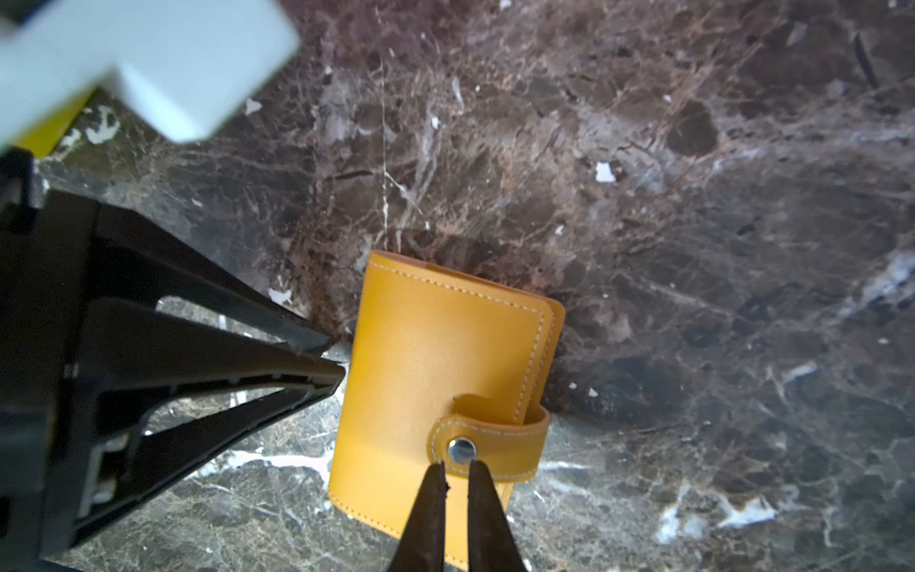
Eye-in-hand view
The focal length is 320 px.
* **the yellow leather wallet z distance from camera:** 11.5 cm
